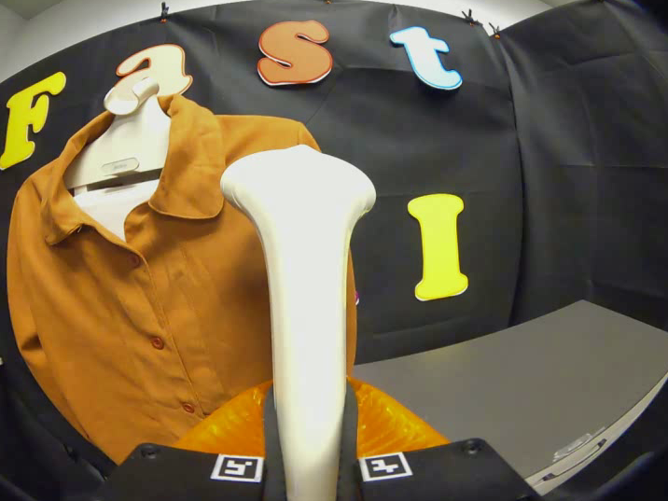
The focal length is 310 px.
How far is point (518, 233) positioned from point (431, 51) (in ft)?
2.151

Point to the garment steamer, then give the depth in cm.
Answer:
(304, 291), 11.2 cm

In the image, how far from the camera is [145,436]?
0.245 meters

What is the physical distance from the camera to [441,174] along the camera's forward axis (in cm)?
71.8

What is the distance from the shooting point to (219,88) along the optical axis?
59.5 cm

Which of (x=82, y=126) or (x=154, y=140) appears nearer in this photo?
(x=154, y=140)

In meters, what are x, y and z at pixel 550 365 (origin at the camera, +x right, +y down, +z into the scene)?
(0.292, 0.174, 0.303)

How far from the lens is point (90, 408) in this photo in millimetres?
224

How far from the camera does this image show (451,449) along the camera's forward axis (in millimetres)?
66

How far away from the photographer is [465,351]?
403mm

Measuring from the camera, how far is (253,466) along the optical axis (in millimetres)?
61

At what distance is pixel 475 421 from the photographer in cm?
24.8

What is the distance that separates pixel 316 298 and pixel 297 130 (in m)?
0.232

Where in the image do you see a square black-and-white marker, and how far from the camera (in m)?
[237,467], 0.059 m

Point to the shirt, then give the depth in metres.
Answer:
(147, 291), 0.240 metres

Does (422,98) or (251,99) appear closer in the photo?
(251,99)

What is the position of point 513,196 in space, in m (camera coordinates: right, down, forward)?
(0.527, -0.178, 0.771)

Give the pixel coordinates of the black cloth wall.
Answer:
(549, 161)

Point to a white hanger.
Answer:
(127, 144)

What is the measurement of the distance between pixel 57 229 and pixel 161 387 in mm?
211

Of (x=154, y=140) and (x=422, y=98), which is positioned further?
(x=422, y=98)

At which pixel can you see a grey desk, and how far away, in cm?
[530, 383], 28.1 cm

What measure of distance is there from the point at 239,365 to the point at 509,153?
0.903m
